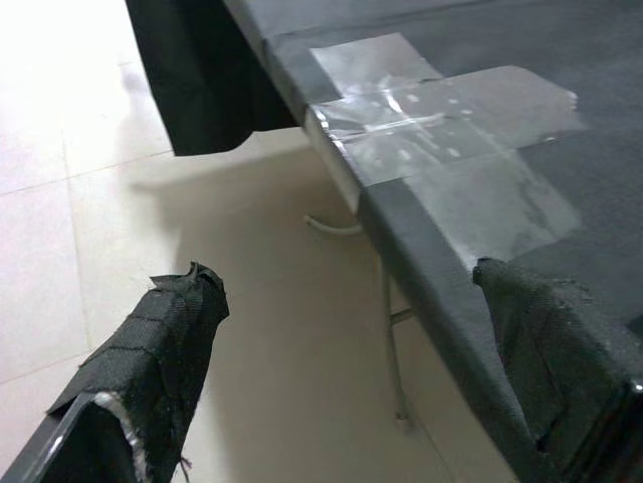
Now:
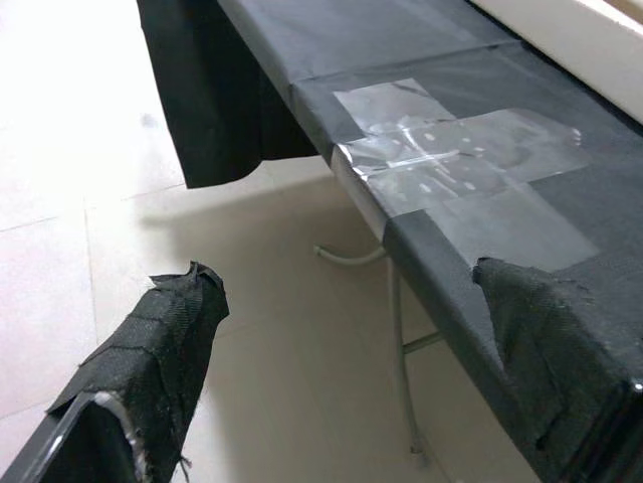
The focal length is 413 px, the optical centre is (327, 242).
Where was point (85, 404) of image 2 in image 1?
on the gripper
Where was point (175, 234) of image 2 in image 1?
[162, 204]
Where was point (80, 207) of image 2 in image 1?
[63, 175]
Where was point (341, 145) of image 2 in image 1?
[315, 106]
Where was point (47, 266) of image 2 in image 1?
[30, 235]
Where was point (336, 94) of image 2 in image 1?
[313, 51]
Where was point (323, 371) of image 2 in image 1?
[311, 341]
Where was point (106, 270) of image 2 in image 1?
[91, 239]
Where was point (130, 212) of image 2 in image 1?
[114, 180]
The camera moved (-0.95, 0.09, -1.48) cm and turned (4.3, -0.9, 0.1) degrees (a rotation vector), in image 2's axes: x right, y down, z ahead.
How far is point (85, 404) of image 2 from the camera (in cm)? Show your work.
In image 1: it moves with the camera, so can't triangulate
Estimated depth ≈ 5.9 cm
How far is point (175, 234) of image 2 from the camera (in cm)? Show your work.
In image 1: (162, 204)
Lens distortion: small
With the camera's turn undone = (162, 204) rotated by (-4.3, 0.9, -0.1) degrees = (170, 236)
Parallax in x = 170 - 175 = -5 px, too small to triangulate
Estimated depth ≈ 106.3 cm
